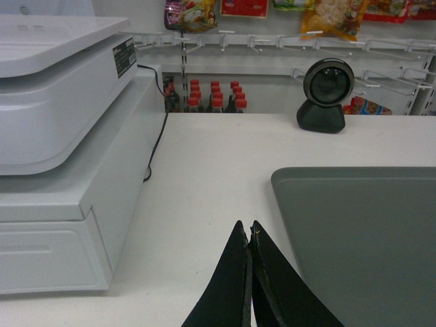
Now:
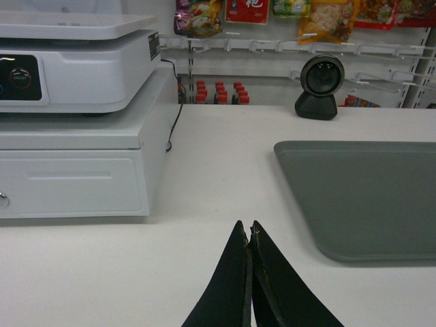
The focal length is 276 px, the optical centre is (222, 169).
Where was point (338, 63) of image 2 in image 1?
[347, 68]
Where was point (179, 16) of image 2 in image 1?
[170, 9]
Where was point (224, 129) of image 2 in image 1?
[215, 147]
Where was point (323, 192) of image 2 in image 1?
[330, 242]
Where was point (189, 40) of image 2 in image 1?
[181, 36]
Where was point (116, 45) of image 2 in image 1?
[44, 78]
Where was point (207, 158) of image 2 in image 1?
[192, 189]
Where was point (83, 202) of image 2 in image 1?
[18, 279]
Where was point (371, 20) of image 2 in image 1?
[382, 13]
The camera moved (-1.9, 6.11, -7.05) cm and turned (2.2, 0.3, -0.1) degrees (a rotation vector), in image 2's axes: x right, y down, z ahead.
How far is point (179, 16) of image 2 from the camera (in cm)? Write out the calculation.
Match in image 1: (170, 9)
Lens distortion: small
Without the rotation = (170, 9) rotated by (-2.2, -0.3, 0.1) degrees = (170, 23)
Parallax in x = 170 - 179 = -9 px, too small to triangulate
Estimated depth ~ 95.1 cm
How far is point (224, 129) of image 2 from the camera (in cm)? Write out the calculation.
Match in image 1: (215, 147)
Lens distortion: small
Without the rotation = (215, 147) rotated by (-2.2, -0.3, 0.1) degrees = (214, 158)
Parallax in y = 158 - 129 = 29 px
Pixels from centre = 158 - 169 = -11 px
Depth = (focal length * move down - pixels from centre * move ahead) / parallax = (276 * 6.11 - (-11) * (-7.05)) / 29 = (1686.36 - 77.55) / 29 = 1608.81 / 29 = 55.5 cm
